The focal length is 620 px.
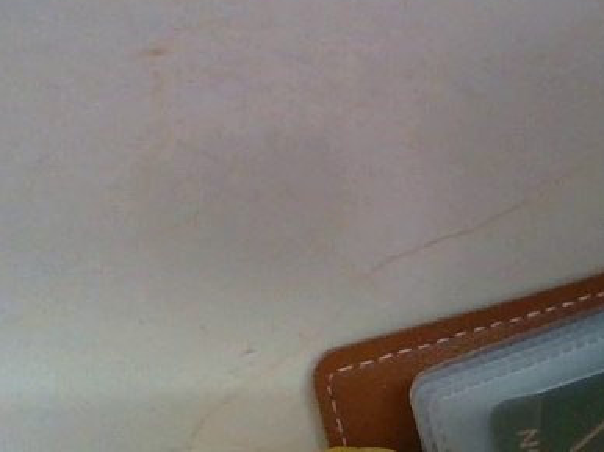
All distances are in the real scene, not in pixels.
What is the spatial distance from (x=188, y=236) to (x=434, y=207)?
0.04 metres

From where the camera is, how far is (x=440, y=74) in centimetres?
9.4

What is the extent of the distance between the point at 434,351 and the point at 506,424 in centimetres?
1.6

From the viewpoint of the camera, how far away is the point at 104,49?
89 millimetres

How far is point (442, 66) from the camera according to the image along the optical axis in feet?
0.31

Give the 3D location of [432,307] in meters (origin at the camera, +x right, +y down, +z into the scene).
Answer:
(0.021, 0.013, 0.095)

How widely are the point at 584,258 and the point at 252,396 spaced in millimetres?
58

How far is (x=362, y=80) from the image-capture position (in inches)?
3.64

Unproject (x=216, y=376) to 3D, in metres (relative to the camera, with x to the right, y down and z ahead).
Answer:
(-0.013, 0.022, 0.092)

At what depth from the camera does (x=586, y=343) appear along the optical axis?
0.09 metres

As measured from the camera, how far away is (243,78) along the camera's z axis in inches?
3.58

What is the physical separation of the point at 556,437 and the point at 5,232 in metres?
0.08

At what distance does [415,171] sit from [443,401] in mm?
34

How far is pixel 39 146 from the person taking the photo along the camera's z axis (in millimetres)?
89

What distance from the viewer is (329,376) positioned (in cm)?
9.3

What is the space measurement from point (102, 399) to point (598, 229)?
0.268 feet

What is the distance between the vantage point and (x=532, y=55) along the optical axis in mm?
95

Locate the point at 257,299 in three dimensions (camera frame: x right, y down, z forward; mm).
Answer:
(-7, 11, 92)
